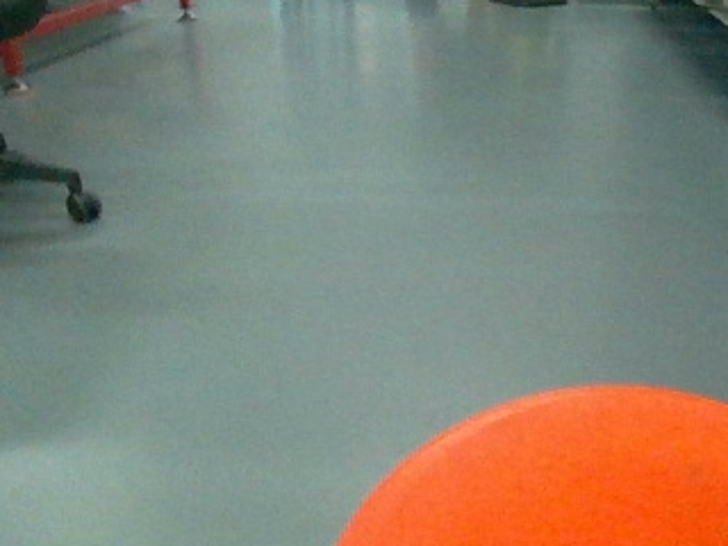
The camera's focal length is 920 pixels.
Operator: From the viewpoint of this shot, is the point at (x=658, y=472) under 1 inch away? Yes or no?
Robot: No.
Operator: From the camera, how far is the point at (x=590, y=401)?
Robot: Roughly 2.6 inches.
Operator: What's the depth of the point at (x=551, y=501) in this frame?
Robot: It's about 2.5 inches away.
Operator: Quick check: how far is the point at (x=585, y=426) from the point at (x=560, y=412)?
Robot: They're about 0.1 inches apart.
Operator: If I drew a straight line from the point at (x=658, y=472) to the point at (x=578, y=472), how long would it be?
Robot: roughly 0.2 inches
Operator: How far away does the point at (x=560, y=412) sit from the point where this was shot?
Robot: The camera is 2.6 inches from the point at (x=560, y=412).
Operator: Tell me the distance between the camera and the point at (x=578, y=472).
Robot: The depth is 2.5 inches.
